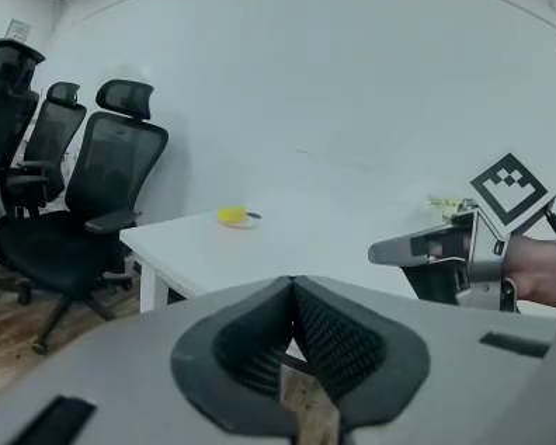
[INFO] lens-to-point at (195, 100) distance: 101.6 cm.
[INFO] the point at (357, 148) ↔ the point at (340, 244) distance: 40.7 cm.
[INFO] the point at (273, 91) depth value: 87.2 cm.
[INFO] depth excess of the point at (296, 97) over the point at (442, 177): 11.9 cm.
